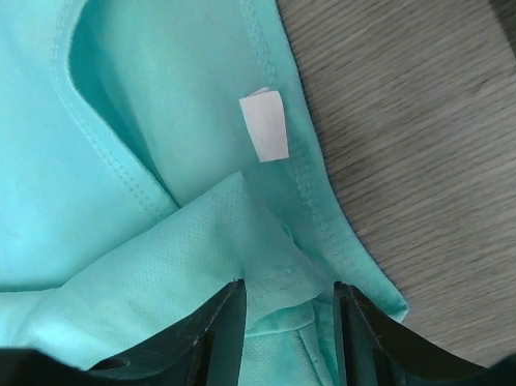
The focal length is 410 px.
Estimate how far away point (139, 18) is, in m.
0.155
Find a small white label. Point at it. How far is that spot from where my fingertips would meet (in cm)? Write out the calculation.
Where the fingertips would meet: at (290, 297), depth ≈ 14.9 cm
Small white label: at (262, 109), depth ≈ 15.3 cm
Ahead = object depth - fingertip depth = 15.3 - 14.9 = 0.4 cm
Right of the fingertips ≈ -1.1 cm
Down from the fingertips ≈ -7.1 cm
Straight-line distance = √(ahead² + right² + down²) = √(0.4² + (-1.1)² + (-7.1)²) = 7.2 cm
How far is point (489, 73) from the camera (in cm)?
14.1
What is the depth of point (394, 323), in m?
0.104
